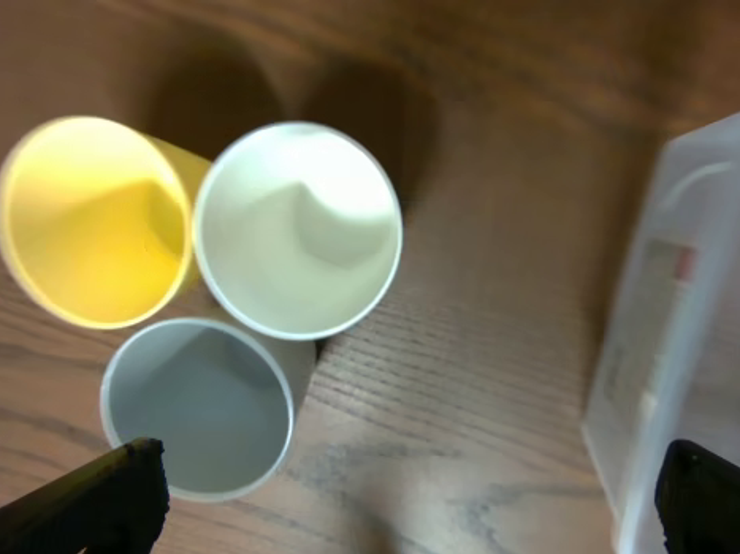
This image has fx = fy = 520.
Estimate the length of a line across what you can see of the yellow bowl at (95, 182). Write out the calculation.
Real size ~ 7.7 cm
Edges: (86, 327), (107, 121)
Size in the image = sqrt((107 - 86)**2 + (327 - 121)**2) = 207 px
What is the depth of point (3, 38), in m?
0.260
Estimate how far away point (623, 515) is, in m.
0.182
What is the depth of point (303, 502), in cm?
29.7
